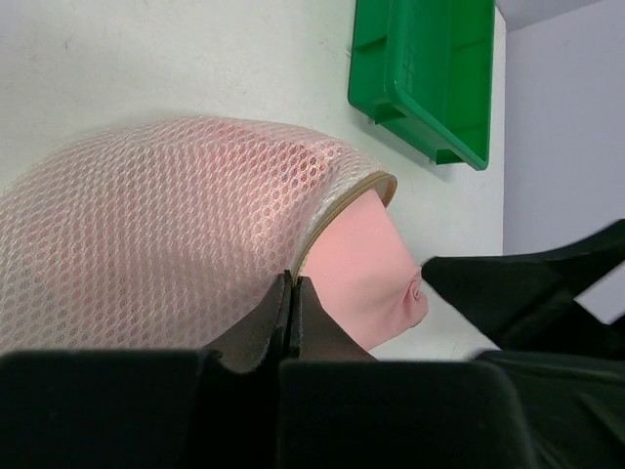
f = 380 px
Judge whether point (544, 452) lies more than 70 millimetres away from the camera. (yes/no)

Yes

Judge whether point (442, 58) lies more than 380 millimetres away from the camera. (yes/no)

Yes

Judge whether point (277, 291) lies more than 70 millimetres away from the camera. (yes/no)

Yes

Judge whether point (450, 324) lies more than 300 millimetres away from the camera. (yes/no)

Yes

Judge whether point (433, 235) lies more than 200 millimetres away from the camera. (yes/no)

Yes

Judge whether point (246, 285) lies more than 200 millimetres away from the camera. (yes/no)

No

